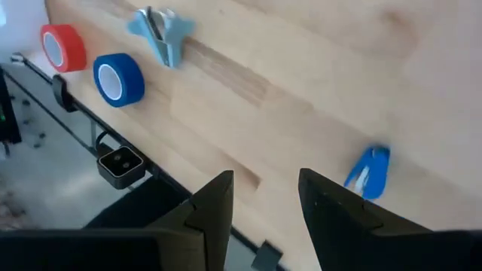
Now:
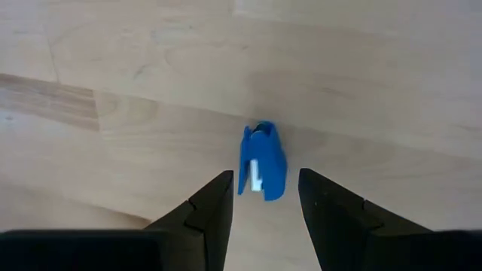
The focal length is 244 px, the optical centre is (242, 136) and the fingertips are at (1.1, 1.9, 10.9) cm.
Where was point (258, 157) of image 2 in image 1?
[370, 167]
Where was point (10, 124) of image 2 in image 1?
[200, 81]
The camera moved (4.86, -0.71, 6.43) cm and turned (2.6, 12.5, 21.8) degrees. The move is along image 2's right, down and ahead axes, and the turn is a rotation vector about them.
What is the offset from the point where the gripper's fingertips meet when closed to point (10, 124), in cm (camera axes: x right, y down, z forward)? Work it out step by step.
Match in image 1: (200, 81)
Lens distortion: small
Without the rotation = (200, 81) rotated by (-2.6, -12.5, -21.8) degrees = (127, 120)
Disparity in x = 127 - 10 = 117 px
Pixels from centre = 127 - 242 = -115 px
Depth = (focal length · move right - pixels from centre · move ahead) / disparity = (244 · 4.86 - (-115) · 6.43) / 117 = (1185.84 - (-739.45)) / 117 = 1925.29 / 117 = 16.5 cm
Right of the camera ≈ -15.9 cm
Down from the camera ≈ -0.8 cm
Offset = (right, down, depth) - fingertips = (-15.9, -0.8, 16.5) - (1.1, 1.9, 10.9) = (-17.0, -2.7, 5.6) cm
Between the fingers? no
